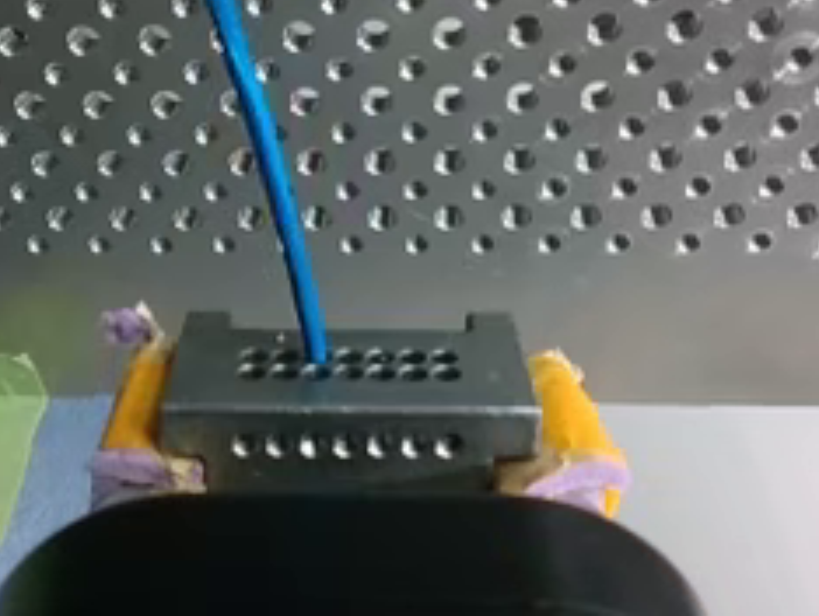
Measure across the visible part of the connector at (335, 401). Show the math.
True size: about 4.5 cm
Opposite edges: (163, 400), (537, 404)
Size in pixels = sqrt((537 - 163)^2 + (404 - 400)^2) = 374 px
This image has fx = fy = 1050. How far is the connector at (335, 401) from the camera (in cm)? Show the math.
Depth = focal length * true size / size in pixels = 1050 * 4.5 / 374 = 12.6 cm
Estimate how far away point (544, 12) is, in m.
0.273
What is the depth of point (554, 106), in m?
0.289
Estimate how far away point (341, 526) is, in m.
0.092
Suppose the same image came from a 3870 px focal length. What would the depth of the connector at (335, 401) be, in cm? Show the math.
Depth = focal length * true size / size in pixels = 3870 * 4.5 / 374 = 46.6 cm
